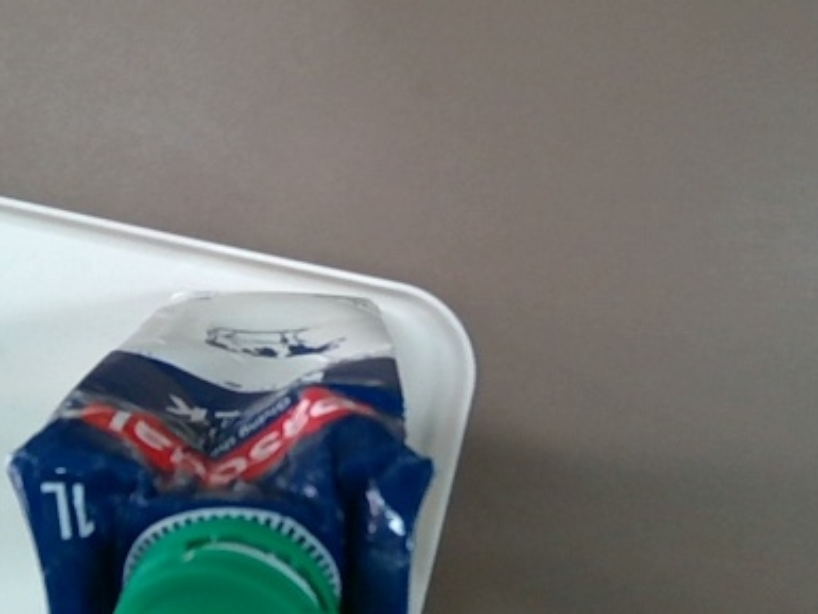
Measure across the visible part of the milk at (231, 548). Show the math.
Real size ≈ 4.9 cm
Edge pixels: (35, 548), (413, 548)
Apparent size = 413 - 35 = 378 px
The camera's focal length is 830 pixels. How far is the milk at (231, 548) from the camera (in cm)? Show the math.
Depth = focal length · real size / apparent size = 830 · 4.9 / 378 = 10.8 cm
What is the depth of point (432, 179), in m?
0.32
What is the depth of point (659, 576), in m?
0.32
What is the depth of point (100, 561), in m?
0.11
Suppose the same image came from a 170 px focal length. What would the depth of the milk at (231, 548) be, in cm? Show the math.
Depth = focal length · real size / apparent size = 170 · 4.9 / 378 = 2.2 cm
